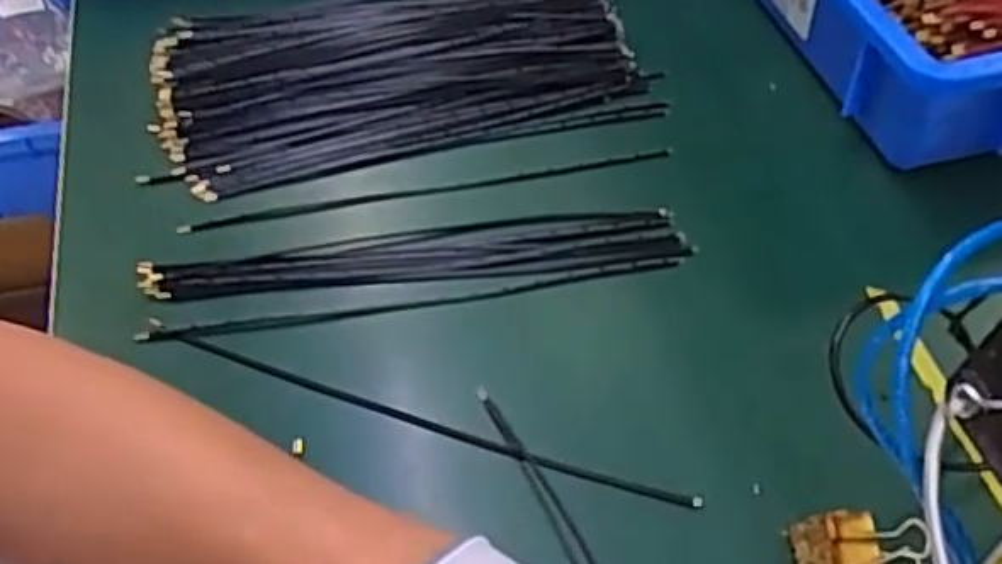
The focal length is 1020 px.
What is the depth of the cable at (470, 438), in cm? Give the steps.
Edge pixels: (192, 346), (702, 506)
Actual span ≈ 23.6 cm
Span in pixels = √((702 - 192)² + (506 - 346)²) = 535 px
Distance from the camera = focal length × actual span / span in pixels = 1020 × 23.6 / 535 = 45.0 cm
